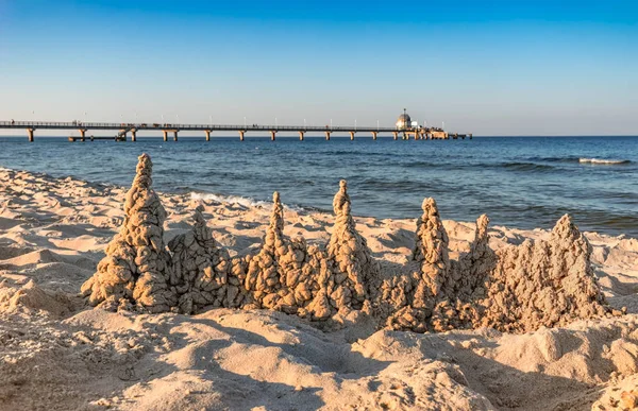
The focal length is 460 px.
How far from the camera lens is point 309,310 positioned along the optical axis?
3.89 meters

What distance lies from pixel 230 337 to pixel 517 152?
211 ft

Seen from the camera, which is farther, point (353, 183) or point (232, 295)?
point (353, 183)

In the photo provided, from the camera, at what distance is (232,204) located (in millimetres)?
14023

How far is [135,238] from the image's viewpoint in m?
3.86

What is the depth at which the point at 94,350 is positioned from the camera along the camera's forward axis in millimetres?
2934

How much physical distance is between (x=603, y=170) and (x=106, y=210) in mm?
32014

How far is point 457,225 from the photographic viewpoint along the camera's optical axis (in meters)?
9.95

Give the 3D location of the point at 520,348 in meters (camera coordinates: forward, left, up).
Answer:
(3.13, -1.36, -0.97)

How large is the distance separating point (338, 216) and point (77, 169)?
28898mm

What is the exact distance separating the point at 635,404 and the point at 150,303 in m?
3.27

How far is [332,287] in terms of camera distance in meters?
3.93

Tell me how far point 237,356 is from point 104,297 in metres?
1.48

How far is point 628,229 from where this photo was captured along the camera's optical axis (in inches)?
460

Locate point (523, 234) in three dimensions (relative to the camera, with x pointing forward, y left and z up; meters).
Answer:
(9.94, -4.40, -0.62)

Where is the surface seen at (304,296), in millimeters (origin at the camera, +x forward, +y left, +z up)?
(3939, 122, -779)

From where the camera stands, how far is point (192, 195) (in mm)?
16516

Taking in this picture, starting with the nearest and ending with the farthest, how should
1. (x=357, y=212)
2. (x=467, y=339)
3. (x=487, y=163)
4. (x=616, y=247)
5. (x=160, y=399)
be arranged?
(x=160, y=399) → (x=467, y=339) → (x=616, y=247) → (x=357, y=212) → (x=487, y=163)

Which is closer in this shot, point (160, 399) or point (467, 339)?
point (160, 399)

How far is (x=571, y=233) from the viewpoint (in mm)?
3875

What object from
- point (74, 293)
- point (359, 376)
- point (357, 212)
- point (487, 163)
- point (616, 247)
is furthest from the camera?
point (487, 163)

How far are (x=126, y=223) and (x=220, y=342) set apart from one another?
1.46 metres
